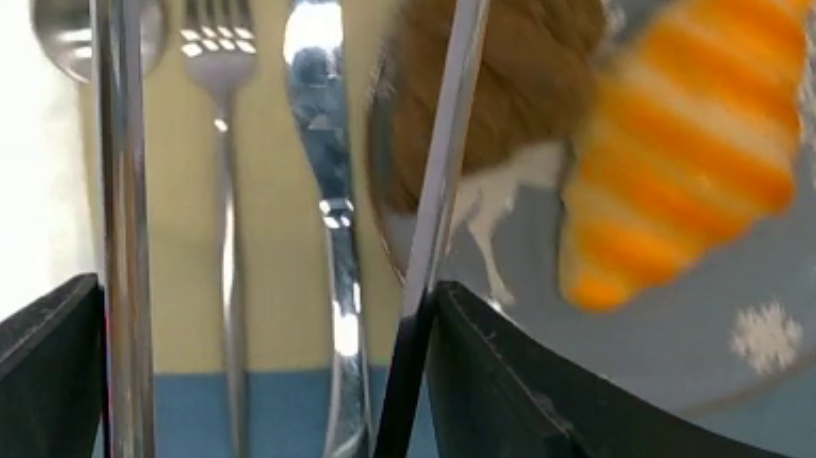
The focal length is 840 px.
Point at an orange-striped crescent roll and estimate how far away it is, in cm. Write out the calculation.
Pixel: (689, 137)
Edge pixels: (595, 100), (800, 123)
Size in the image = sqrt((800 - 595)**2 + (123 - 100)**2) = 206 px
Physical size ~ 7.0 cm
Depth = focal length * physical size / size in the image = 840 * 7.0 / 206 = 28.5 cm
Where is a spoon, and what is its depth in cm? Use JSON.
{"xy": [60, 13], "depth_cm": 30.4}
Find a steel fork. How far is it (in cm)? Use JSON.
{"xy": [216, 35], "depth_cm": 32.0}
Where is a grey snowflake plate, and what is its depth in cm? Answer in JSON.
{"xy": [704, 339], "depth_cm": 32.7}
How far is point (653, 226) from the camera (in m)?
0.289
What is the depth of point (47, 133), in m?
0.328
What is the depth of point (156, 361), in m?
0.340
